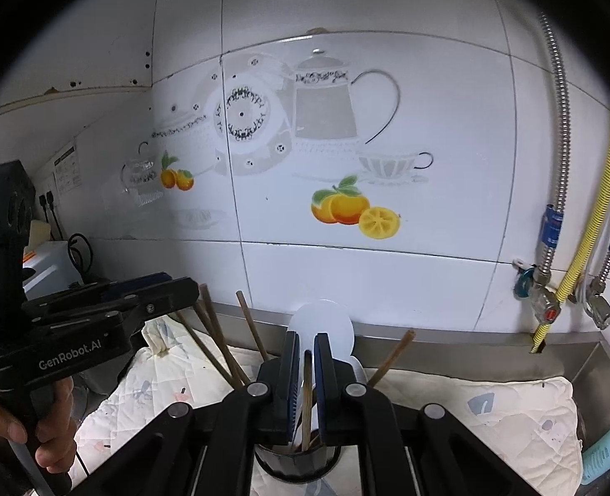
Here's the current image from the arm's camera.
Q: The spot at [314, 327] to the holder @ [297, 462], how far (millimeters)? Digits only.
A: 145
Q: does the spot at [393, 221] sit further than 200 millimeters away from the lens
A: Yes
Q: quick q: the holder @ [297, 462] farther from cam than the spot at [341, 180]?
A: No
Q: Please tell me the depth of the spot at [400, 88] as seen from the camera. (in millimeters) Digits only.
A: 207
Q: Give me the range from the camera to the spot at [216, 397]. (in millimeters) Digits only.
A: 336
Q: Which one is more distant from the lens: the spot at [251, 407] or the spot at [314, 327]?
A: spot at [314, 327]
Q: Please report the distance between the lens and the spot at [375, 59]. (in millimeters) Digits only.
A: 200
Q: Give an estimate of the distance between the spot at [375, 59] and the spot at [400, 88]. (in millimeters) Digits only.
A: 40
